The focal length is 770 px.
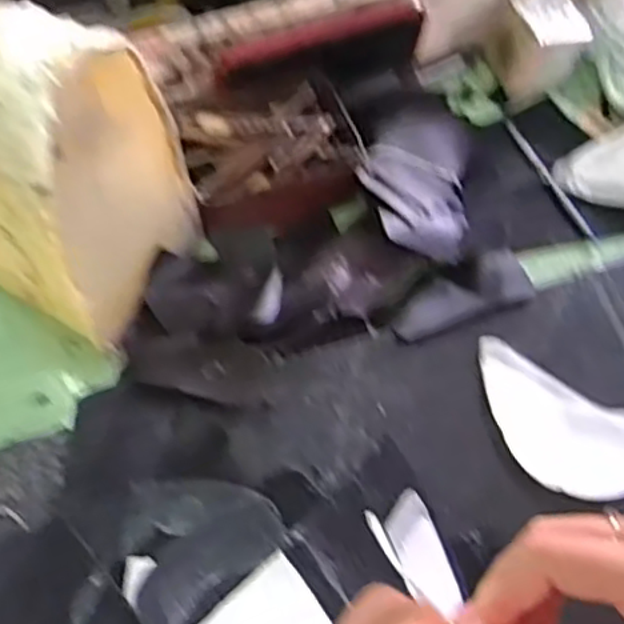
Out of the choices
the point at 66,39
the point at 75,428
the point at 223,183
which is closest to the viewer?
the point at 66,39

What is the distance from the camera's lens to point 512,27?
0.619 meters

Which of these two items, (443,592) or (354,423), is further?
(354,423)

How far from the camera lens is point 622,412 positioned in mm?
489

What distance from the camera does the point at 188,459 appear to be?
1.473ft

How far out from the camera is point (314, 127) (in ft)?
1.888

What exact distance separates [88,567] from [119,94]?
0.827ft

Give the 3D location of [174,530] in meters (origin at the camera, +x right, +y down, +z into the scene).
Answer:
(-0.075, 0.119, 0.407)

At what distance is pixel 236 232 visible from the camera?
55.8 cm

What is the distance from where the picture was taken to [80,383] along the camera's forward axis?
512mm

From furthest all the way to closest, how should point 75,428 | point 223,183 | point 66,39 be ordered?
point 223,183
point 75,428
point 66,39

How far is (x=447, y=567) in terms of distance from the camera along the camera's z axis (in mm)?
395

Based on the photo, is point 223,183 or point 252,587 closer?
point 252,587

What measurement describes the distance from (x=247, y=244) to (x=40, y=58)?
220 mm

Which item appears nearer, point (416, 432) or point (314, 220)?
point (416, 432)

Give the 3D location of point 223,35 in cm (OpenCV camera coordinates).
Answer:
(-6.2, -19.0, 56.4)

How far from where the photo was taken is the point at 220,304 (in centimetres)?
53.2

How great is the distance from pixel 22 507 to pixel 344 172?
32.1cm

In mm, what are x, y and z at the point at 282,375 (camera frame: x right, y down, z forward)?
(-19, 42, 491)

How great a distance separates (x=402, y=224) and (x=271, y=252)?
0.095 metres

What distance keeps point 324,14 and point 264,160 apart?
11.4 cm

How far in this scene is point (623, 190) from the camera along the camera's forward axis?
1.932 ft

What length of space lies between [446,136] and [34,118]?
338 millimetres
